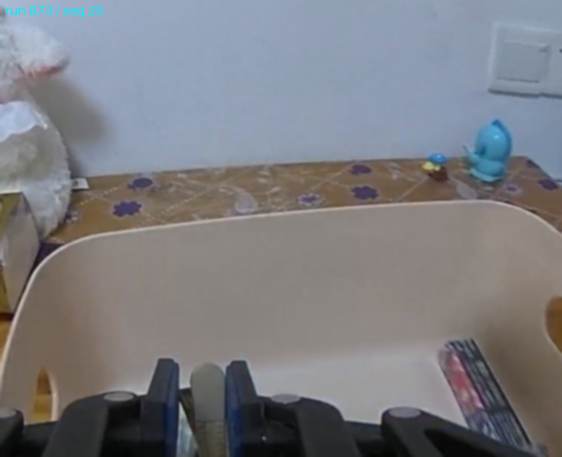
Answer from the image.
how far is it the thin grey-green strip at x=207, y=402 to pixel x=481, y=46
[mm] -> 614 mm
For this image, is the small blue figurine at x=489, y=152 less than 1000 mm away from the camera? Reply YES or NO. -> YES
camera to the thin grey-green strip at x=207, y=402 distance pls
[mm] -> 125 mm
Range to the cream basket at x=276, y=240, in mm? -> 310 mm
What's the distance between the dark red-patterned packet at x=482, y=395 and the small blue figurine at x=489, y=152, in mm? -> 363 mm
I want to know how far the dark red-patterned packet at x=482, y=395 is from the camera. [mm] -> 316 mm
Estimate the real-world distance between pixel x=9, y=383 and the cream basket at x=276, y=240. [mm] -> 165 mm
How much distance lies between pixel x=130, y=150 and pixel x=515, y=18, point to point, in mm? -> 495 mm
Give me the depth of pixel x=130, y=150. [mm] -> 596 mm
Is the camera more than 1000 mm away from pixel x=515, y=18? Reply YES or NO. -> NO
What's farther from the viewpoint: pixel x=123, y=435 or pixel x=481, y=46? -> Pixel x=481, y=46
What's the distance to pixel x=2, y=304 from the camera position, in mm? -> 386 mm
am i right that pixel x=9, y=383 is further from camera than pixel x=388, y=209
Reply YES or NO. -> NO
